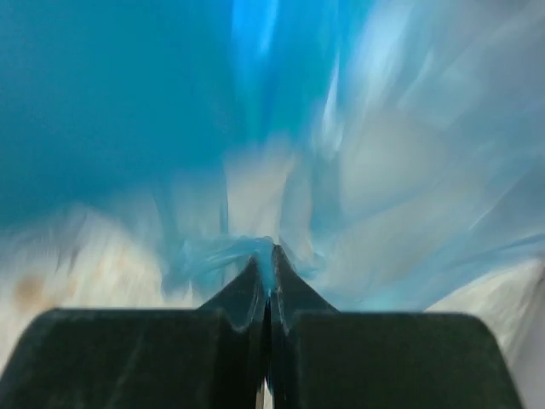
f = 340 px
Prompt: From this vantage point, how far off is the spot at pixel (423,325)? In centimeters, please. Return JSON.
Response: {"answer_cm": 3.3}

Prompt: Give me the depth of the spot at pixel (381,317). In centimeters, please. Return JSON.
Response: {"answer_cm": 3.4}

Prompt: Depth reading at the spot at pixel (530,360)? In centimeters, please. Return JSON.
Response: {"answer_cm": 52.4}

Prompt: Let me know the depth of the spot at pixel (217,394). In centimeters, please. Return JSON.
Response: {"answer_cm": 3.7}

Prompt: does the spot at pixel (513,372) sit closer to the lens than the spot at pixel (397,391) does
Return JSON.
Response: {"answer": false}

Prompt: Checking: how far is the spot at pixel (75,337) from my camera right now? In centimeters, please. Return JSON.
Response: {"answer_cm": 3.2}

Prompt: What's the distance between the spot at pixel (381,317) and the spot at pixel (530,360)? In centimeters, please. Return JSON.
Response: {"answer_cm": 67.0}

